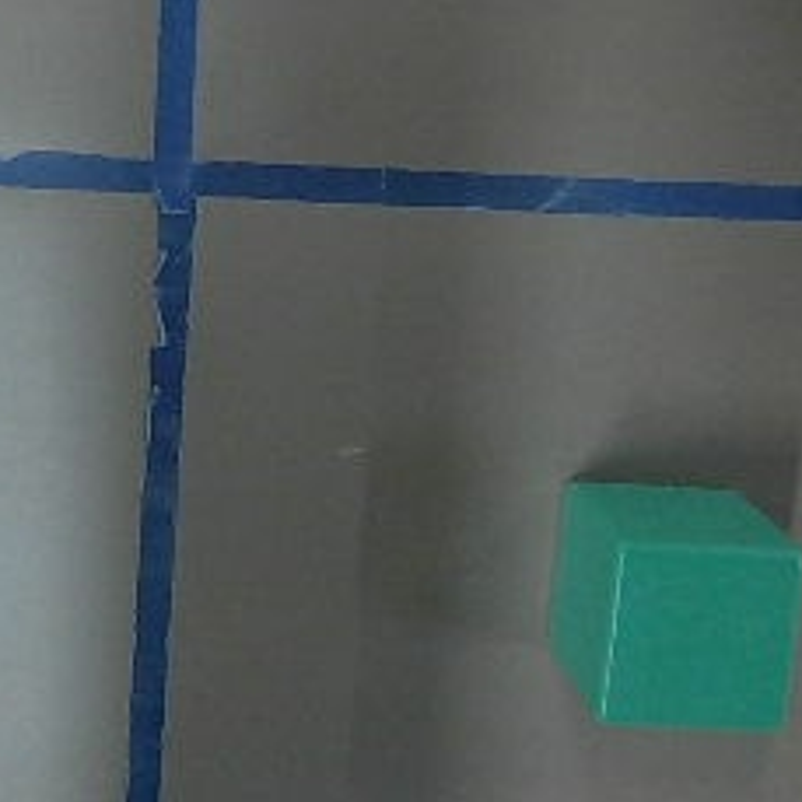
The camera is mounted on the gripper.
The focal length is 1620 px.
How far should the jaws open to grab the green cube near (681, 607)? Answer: Best guess: 6.6 cm.
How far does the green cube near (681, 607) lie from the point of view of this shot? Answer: Around 40.8 cm.
